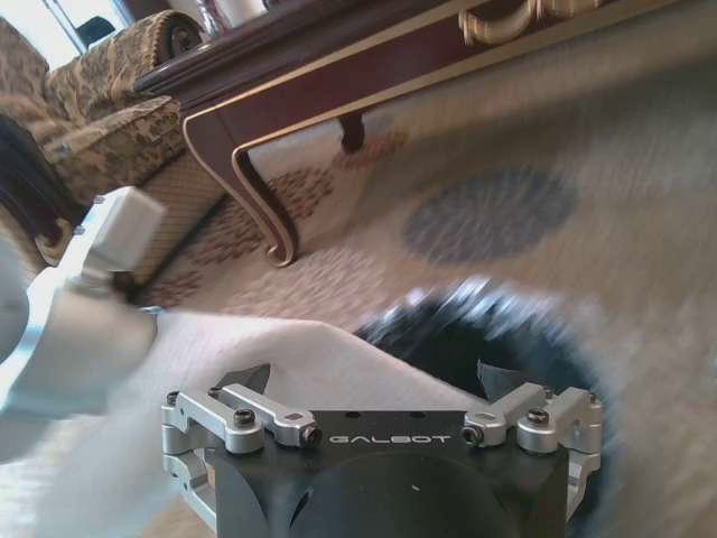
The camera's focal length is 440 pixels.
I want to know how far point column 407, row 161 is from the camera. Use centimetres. Approximately 133.6 cm.
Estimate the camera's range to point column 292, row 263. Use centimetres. Approximately 110.0 cm.
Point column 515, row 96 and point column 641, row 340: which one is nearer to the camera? Point column 641, row 340.
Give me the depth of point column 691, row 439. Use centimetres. Approximately 44.4 cm.
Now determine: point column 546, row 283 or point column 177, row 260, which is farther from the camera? Point column 177, row 260.
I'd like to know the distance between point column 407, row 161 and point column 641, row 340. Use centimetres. Approximately 91.0 cm.
